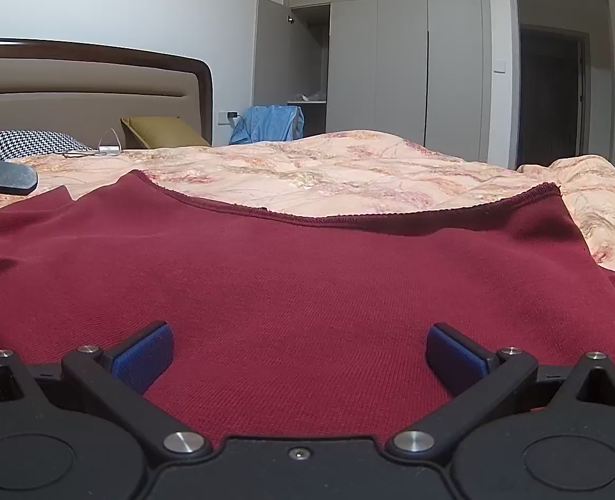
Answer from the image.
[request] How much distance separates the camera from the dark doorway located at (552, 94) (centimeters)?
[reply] About 331.0 cm.
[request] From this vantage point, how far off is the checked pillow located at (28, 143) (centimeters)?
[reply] 113.1 cm, roughly.
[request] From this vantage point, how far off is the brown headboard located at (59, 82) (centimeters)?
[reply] Looks like 143.7 cm.
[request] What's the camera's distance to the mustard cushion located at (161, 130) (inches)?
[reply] 72.3 in, roughly.
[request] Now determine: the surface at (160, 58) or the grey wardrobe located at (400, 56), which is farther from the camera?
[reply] The farther one is the grey wardrobe located at (400, 56).
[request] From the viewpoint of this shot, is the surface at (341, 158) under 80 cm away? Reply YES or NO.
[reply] NO.
